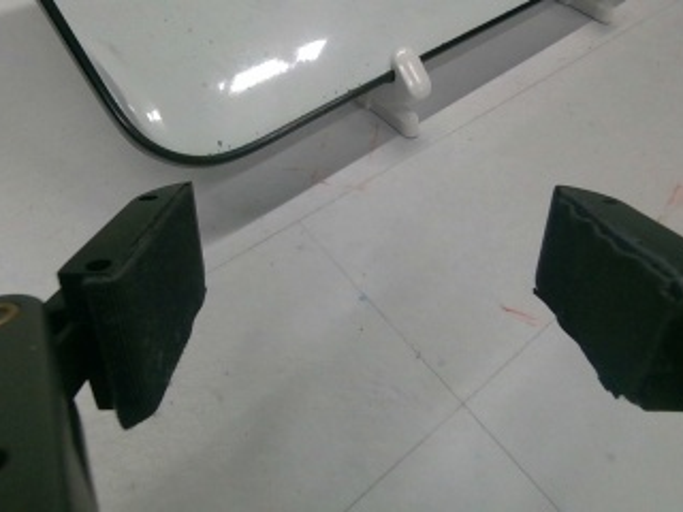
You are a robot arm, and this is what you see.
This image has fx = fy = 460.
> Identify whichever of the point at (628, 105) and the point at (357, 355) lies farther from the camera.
point at (628, 105)
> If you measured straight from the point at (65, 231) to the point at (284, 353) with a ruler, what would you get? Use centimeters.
10.3
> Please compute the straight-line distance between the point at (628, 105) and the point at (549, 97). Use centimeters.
4.2
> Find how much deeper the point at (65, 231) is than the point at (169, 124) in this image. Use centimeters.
2.8
